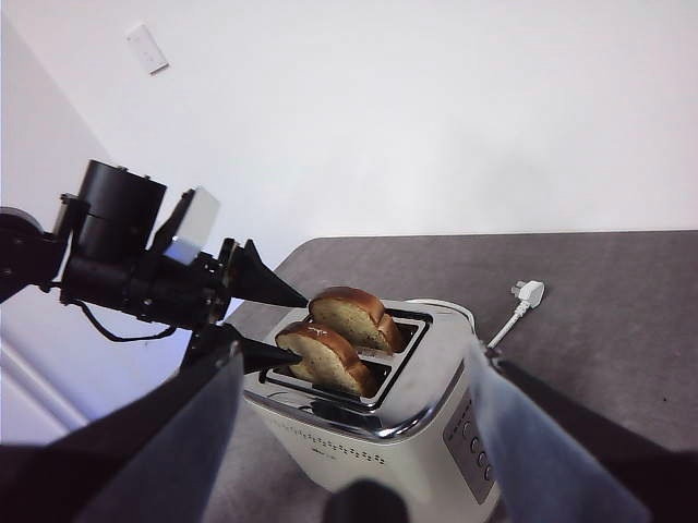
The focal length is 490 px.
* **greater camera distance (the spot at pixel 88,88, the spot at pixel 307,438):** The spot at pixel 88,88
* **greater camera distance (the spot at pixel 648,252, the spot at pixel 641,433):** The spot at pixel 648,252
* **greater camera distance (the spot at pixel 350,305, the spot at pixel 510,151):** The spot at pixel 510,151
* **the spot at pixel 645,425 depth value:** 49.2 cm
